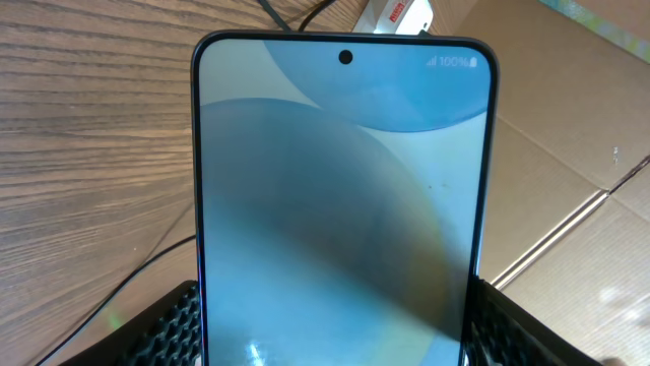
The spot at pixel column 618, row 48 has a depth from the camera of 61.5 cm.
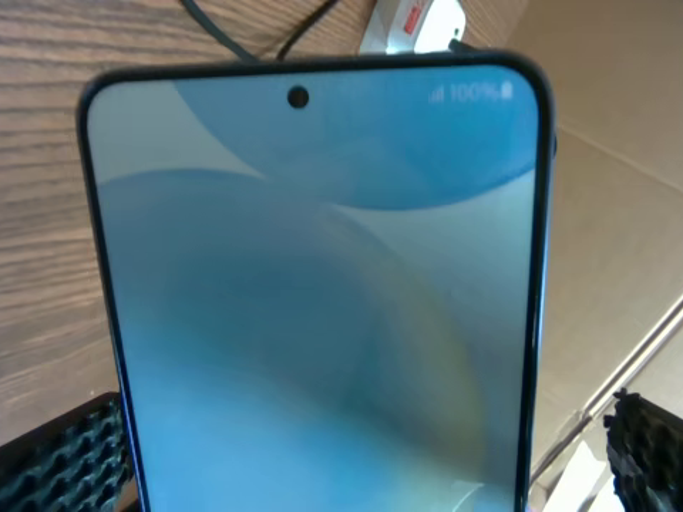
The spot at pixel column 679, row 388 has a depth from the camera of 71.2 cm.
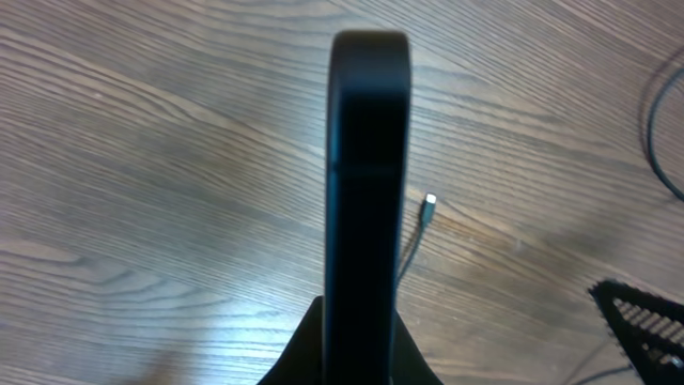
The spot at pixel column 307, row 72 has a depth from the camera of 30.3 cm.
